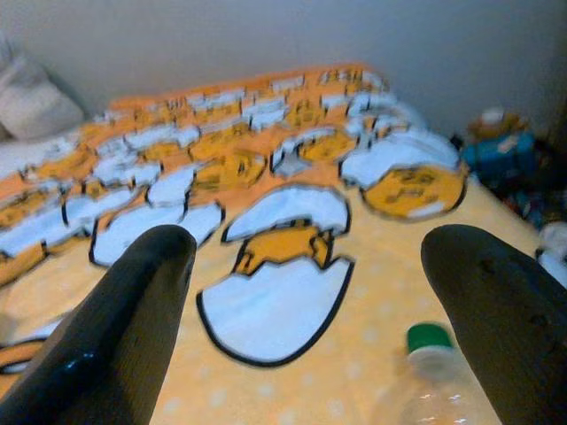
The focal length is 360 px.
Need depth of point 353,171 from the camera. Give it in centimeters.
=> 47.3 centimeters
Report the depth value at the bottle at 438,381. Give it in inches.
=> 8.0 inches
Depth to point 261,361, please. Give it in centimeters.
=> 25.7 centimeters
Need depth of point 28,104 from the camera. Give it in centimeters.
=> 100.4 centimeters
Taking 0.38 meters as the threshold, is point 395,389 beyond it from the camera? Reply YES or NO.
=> NO
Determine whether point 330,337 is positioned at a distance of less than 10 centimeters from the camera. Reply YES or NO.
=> NO
